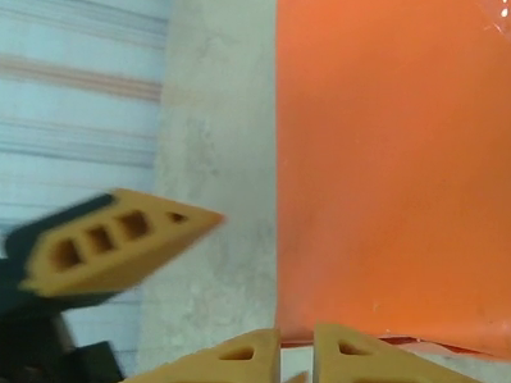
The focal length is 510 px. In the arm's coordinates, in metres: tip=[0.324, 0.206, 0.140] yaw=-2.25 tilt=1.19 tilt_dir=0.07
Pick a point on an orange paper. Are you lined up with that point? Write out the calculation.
Orange paper: at (493, 96)
Going straight down, the gripper lands at: (497, 341)
Error right in the picture ≈ 0.007 m
Error up in the picture ≈ 0.060 m
Picture right, in the arm's axes = (cos(yaw), sin(yaw)) = (cos(-2.25), sin(-2.25)) = (-0.628, -0.778)
Picture up, in the arm's axes = (-sin(yaw), cos(yaw)) = (0.778, -0.628)
Move = error right * picture right + error up * picture up = 0.007 * (-0.628, -0.778) + 0.060 * (0.778, -0.628) = (0.042, -0.043) m
New position = tip + move = (0.324, 0.206) + (0.042, -0.043) = (0.366, 0.163) m
Distance to move = sqrt(0.042^2 + (-0.043)^2) = 0.060 m
Lined up (within 0.02 m)? 0.060 >= 0.02, so no
